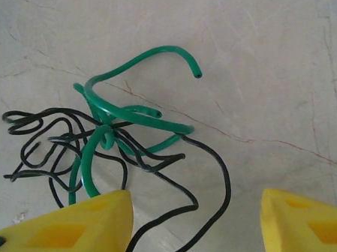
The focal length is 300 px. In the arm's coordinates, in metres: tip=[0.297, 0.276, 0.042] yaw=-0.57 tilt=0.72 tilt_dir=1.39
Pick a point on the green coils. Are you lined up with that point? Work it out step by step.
Green coils: pixel (123, 111)
Spot straight below the gripper: (218, 193)
Offset right in the picture ≈ -0.031 m
Offset up in the picture ≈ 0.032 m
Picture right, in the arm's axes = (cos(yaw), sin(yaw)) = (cos(-0.57), sin(-0.57)) = (0.842, -0.540)
Picture up, in the arm's axes = (-sin(yaw), cos(yaw)) = (0.540, 0.842)
Move = offset right * picture right + offset up * picture up = -0.031 * (0.842, -0.540) + 0.032 * (0.540, 0.842) = (-0.009, 0.044) m
Target = tip + move = (0.297, 0.276) + (-0.009, 0.044) = (0.288, 0.320) m
Length of the move = sqrt((-0.009)^2 + 0.044^2) = 0.045 m
Lined up (within 0.02 m)? 0.045 >= 0.02, so no
